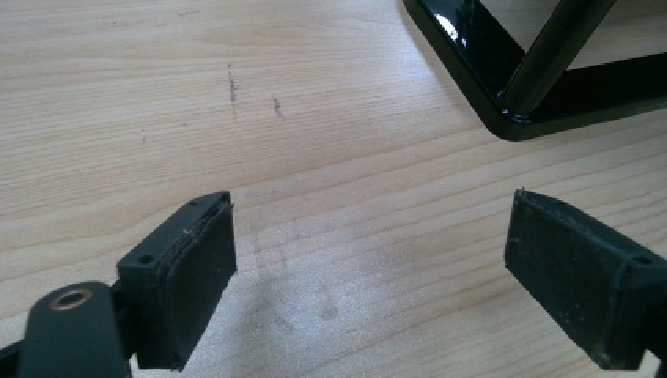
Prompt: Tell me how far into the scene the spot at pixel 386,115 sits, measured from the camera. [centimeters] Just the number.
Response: 17.1

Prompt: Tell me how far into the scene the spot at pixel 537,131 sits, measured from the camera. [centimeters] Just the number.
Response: 16.3

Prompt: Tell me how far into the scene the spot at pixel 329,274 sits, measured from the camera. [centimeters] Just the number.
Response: 12.8

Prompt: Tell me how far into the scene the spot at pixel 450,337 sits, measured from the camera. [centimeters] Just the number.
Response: 11.8

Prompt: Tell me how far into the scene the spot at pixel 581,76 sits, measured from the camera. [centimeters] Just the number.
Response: 17.1

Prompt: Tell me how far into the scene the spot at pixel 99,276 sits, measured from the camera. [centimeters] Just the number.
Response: 12.5

